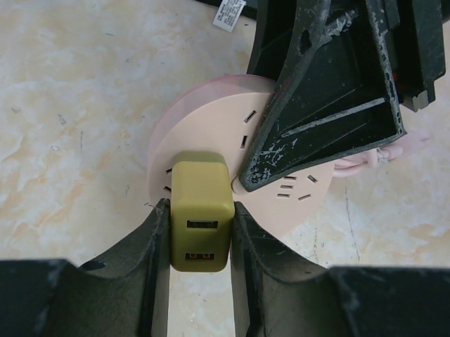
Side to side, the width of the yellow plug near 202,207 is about 2.5 cm.
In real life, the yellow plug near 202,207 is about 5.8 cm long.
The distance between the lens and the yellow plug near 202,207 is 11.8 cm.
